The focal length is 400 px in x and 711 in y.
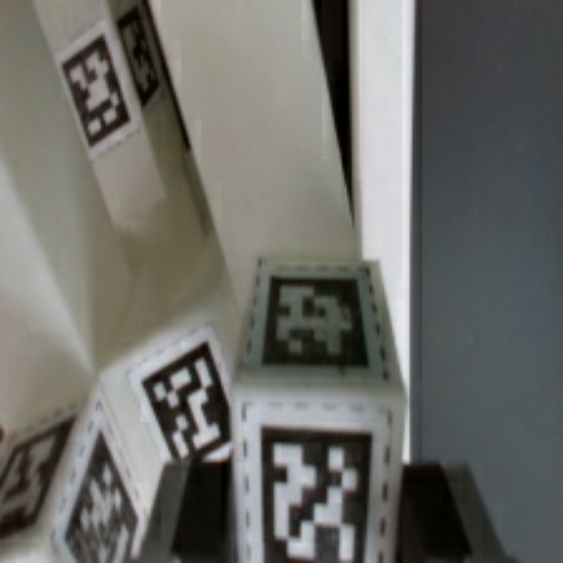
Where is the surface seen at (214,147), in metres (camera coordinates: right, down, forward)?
(-0.016, -0.016, 0.088)

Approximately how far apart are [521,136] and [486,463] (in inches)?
4.69

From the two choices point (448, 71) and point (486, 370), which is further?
point (486, 370)

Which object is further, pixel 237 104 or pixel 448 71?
pixel 448 71

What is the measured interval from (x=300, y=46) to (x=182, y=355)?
5.2cm

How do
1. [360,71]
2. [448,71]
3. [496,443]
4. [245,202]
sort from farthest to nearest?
[496,443], [448,71], [360,71], [245,202]

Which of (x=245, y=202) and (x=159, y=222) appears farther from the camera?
(x=159, y=222)

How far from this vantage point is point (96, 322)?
0.112m

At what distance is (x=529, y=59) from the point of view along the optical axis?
182mm

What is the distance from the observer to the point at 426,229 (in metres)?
0.206

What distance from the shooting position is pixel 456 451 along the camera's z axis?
0.809 ft

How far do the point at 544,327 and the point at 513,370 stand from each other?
2.1cm

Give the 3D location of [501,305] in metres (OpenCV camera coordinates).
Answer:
(0.118, 0.009, 0.217)

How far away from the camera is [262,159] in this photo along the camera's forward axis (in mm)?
89

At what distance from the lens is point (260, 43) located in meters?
0.093

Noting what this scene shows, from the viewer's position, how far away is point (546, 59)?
0.182 m

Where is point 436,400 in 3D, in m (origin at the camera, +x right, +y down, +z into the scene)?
(0.089, 0.041, 0.236)

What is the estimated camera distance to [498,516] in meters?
0.261

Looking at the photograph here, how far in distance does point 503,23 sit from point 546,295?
3.55 inches

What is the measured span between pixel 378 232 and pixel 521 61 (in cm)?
8.1

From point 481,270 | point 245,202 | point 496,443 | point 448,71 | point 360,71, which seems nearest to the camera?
point 245,202

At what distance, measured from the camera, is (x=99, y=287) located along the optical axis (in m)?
0.120
